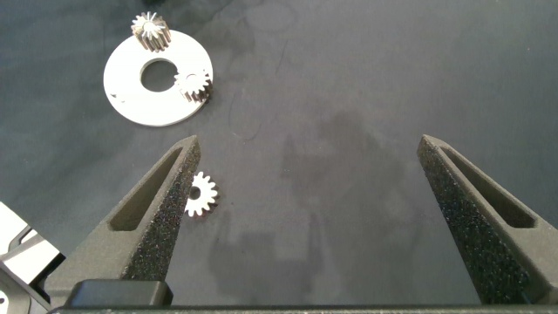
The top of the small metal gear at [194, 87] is 35 mm above the table.
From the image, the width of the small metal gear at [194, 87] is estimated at 39 mm.
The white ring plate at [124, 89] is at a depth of 362 mm.
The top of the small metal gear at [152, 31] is 41 mm above the table.
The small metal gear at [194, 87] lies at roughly 341 mm from the camera.
